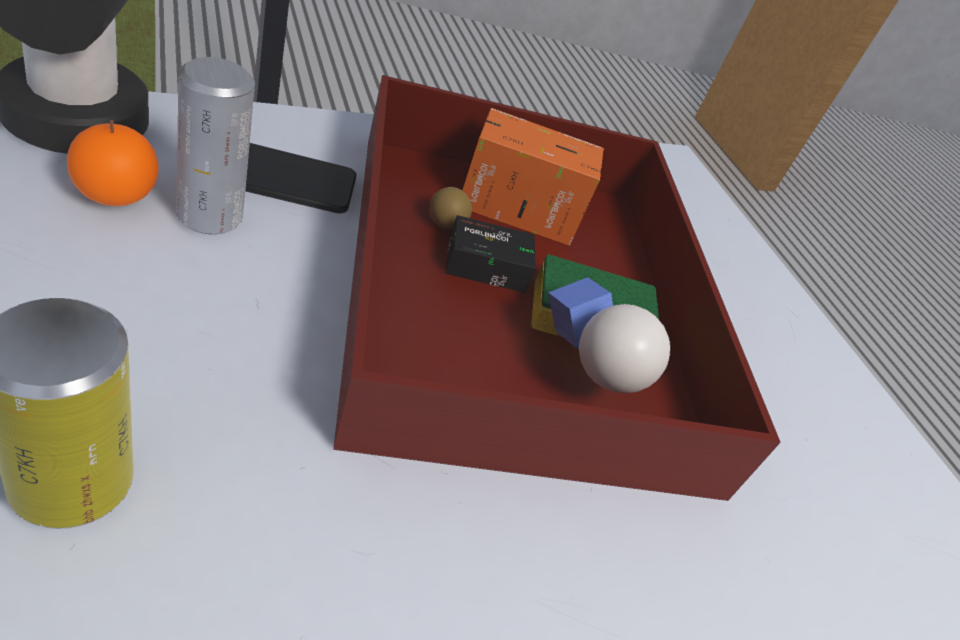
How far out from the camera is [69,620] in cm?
39.4

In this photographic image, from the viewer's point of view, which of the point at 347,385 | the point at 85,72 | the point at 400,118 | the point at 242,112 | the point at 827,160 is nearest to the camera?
the point at 347,385

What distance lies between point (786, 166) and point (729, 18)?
93.8 cm

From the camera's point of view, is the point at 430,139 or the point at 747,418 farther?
the point at 430,139

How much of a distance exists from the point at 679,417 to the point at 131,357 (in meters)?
0.420

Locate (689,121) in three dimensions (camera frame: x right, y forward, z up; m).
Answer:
(0.837, 3.046, 0.793)

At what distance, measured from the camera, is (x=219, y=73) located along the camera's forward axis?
557mm

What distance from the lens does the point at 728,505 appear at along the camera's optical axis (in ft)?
1.895

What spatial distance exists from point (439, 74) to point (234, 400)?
2.394 meters

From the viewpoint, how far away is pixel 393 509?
494 millimetres

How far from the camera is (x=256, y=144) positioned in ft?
2.379

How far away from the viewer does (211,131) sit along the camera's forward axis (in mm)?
561

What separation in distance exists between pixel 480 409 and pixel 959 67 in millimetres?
4023

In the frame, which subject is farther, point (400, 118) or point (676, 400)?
point (400, 118)

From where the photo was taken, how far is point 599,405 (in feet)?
2.005

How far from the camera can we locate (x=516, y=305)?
0.671 metres

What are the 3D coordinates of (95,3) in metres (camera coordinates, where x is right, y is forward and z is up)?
(-0.289, 0.572, 0.238)
